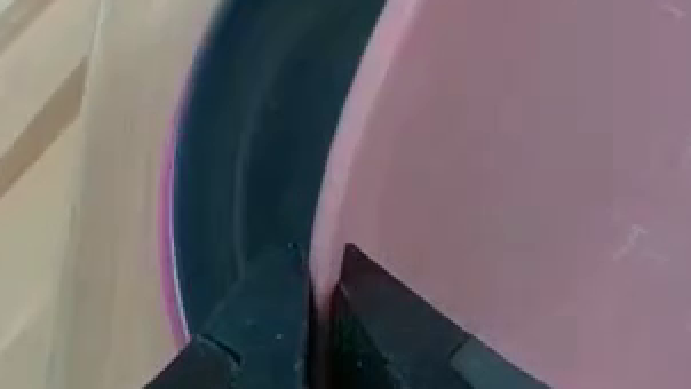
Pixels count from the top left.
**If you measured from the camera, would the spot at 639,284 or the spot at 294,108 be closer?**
That would be the spot at 639,284.

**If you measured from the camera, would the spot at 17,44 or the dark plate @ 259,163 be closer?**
That would be the dark plate @ 259,163.

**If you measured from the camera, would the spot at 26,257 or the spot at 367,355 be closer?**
That would be the spot at 367,355.

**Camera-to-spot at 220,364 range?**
Roughly 6.8 cm from the viewpoint.

